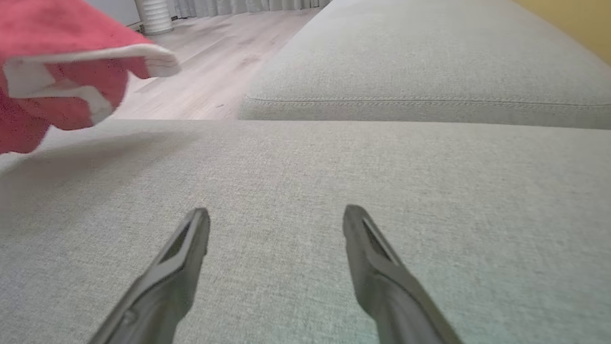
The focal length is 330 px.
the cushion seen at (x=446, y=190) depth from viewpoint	21 cm
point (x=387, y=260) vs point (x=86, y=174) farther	Point (x=86, y=174)
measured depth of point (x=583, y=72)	46 cm
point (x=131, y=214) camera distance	20 cm
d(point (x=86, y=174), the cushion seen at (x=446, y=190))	26 cm
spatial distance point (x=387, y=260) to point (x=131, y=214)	18 cm
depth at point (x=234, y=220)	19 cm
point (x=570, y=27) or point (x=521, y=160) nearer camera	Point (x=521, y=160)
